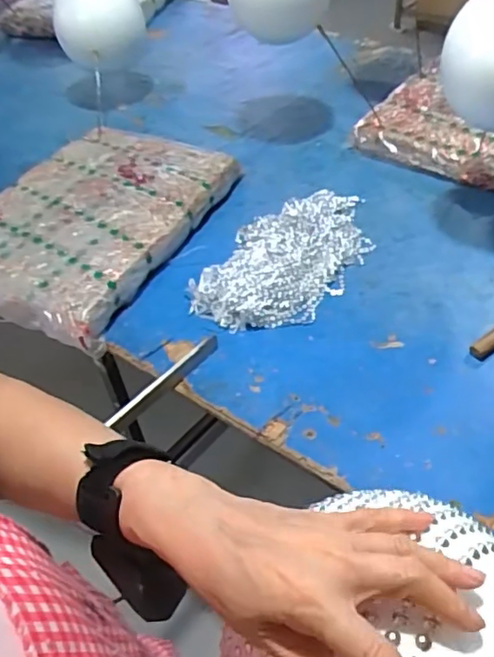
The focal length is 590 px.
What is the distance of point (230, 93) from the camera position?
159.4 centimetres

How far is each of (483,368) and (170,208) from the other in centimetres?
61.8

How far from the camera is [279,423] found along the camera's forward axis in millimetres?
805

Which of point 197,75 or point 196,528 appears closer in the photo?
point 196,528

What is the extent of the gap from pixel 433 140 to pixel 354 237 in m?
0.318

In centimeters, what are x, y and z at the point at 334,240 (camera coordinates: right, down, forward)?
(15.9, -15.5, 107.5)

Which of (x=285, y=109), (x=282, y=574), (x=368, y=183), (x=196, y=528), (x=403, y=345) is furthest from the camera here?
(x=285, y=109)

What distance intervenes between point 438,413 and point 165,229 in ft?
1.895

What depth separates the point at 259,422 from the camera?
80.9 cm

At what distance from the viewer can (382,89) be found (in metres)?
1.537

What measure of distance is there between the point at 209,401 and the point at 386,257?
435 mm

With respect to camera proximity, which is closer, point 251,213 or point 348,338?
point 348,338

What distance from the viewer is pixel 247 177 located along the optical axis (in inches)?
49.38

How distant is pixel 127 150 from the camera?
1.299 metres

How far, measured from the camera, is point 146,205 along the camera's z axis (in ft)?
3.738

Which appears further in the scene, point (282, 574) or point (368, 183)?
point (368, 183)

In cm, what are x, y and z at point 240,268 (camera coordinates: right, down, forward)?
(-0.9, -10.1, 104.1)

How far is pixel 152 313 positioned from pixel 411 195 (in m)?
0.576

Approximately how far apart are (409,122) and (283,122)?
0.318 m

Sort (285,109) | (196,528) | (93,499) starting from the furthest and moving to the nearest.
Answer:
1. (285,109)
2. (93,499)
3. (196,528)

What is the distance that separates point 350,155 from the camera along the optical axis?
1.338 metres

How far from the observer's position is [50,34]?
6.783 ft

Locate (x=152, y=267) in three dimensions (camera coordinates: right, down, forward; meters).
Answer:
(-0.163, -0.103, 1.070)
